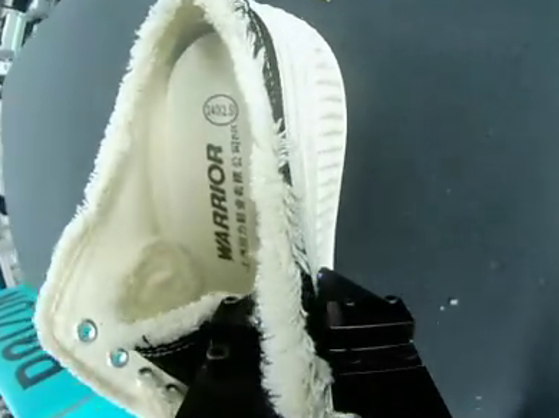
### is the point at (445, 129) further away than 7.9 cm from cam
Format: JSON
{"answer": true}

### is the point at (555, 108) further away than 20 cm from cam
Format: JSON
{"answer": false}

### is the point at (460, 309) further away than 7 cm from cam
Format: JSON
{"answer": true}

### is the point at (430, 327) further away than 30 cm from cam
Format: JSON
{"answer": false}

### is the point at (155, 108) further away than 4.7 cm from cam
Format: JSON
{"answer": true}

